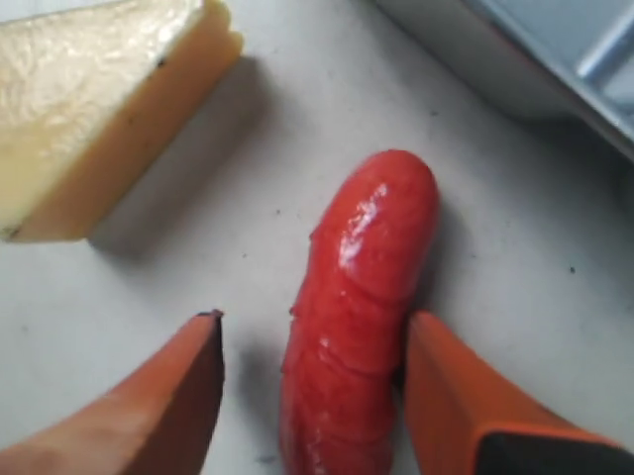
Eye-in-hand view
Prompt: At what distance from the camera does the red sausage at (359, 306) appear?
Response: 105 mm from the camera.

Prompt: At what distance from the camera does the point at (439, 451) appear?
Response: 92 mm from the camera.

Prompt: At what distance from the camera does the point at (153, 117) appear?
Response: 117 mm from the camera.

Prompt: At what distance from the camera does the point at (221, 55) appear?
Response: 123 mm from the camera.

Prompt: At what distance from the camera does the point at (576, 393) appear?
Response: 131 mm from the camera.

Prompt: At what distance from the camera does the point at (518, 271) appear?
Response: 131 mm from the camera.

